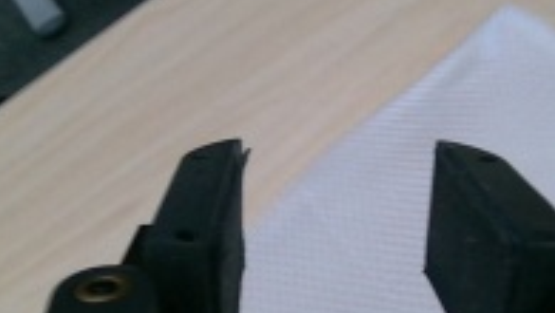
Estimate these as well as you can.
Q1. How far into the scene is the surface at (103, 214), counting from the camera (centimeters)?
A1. Approximately 31.3 cm.

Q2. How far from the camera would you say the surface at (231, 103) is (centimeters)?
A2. Approximately 33.0 cm.

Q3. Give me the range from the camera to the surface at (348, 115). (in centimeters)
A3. Approximately 31.0 cm.

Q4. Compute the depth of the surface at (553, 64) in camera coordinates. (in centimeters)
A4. Approximately 29.8 cm.

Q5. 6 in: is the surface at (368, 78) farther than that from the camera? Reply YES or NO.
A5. YES.

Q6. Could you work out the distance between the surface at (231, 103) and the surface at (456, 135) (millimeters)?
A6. Approximately 117 mm.

